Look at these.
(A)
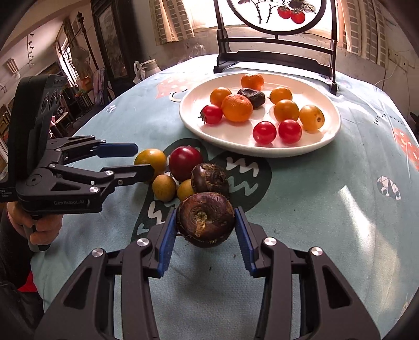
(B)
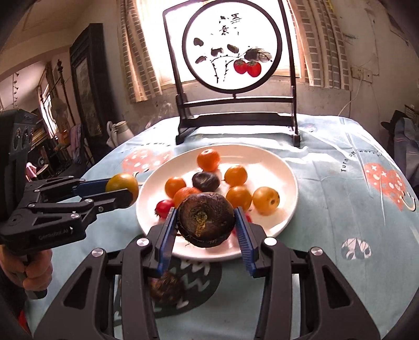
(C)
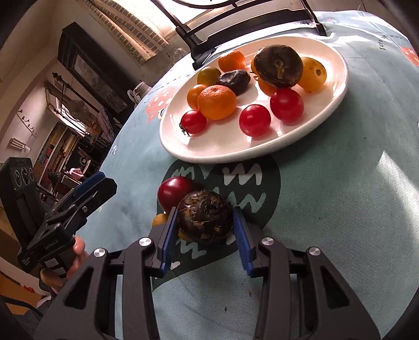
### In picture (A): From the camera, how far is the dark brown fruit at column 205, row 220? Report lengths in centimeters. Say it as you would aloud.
Ten centimetres

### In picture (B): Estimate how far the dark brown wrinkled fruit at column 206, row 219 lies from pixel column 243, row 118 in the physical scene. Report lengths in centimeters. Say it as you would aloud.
Forty-one centimetres

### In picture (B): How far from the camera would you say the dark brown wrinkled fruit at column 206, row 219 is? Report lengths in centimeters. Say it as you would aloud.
Eleven centimetres

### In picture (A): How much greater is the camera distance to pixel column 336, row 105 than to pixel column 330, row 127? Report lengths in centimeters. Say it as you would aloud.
Seven centimetres

